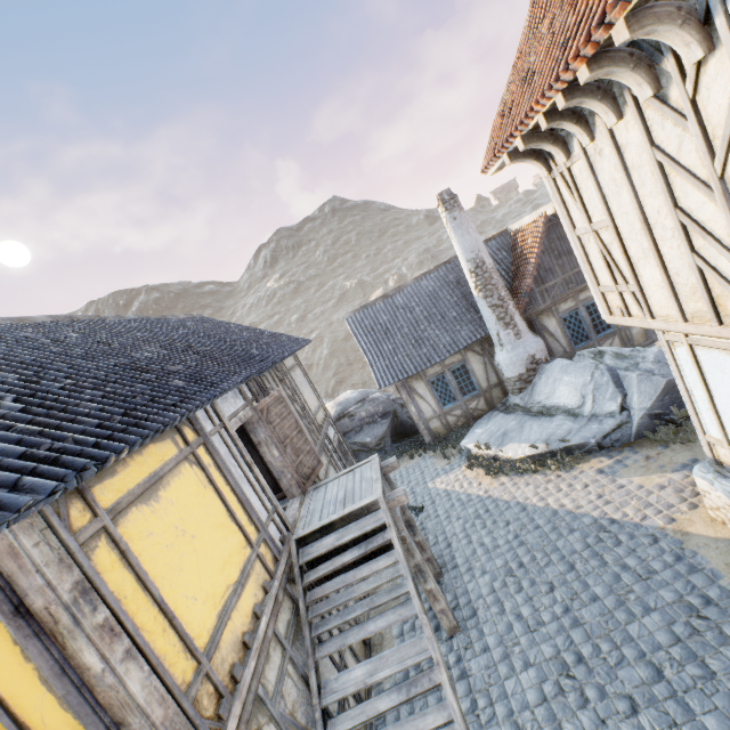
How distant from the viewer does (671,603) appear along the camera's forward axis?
5.43 m

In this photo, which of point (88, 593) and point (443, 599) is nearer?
point (88, 593)

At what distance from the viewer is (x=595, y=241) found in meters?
4.93

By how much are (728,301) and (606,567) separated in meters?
5.16

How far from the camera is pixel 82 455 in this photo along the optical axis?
9.75ft

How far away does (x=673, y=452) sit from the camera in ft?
26.5

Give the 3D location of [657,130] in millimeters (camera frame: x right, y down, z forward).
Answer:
(2655, -2127, 3312)

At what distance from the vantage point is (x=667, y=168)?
3.40m

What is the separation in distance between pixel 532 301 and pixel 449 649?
10.5m

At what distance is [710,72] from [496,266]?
40.1ft

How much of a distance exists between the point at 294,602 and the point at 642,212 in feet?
22.6

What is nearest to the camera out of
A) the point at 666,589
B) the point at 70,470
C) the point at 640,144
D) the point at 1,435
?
the point at 70,470

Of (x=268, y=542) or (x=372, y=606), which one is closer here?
(x=372, y=606)

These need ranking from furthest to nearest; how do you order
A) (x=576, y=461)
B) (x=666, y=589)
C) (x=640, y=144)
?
(x=576, y=461) > (x=666, y=589) > (x=640, y=144)

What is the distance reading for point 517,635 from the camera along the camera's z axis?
6105mm

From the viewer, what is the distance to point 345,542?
5930mm

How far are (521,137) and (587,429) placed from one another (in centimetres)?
783

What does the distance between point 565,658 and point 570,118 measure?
731 cm

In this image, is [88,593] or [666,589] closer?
[88,593]

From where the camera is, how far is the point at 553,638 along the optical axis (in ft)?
19.0

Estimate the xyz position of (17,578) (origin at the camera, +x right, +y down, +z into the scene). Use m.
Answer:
(-2.59, 1.60, 2.72)

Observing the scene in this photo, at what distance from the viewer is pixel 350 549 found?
5902mm

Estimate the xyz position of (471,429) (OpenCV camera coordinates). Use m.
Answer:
(3.92, 2.37, 13.41)
